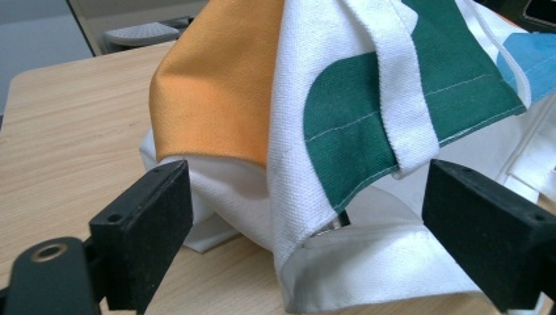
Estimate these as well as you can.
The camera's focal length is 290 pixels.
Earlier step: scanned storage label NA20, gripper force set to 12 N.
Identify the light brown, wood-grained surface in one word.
table
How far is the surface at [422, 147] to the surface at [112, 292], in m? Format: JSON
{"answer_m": 0.097}
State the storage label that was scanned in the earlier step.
The scanned storage label was NA20.
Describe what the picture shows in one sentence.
A white fabric bag with orange, green and blue patches sits on a wooden table between two black gripper fingers.
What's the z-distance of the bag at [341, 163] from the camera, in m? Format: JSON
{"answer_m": 0.090}
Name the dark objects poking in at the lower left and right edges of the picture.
gripper fingers
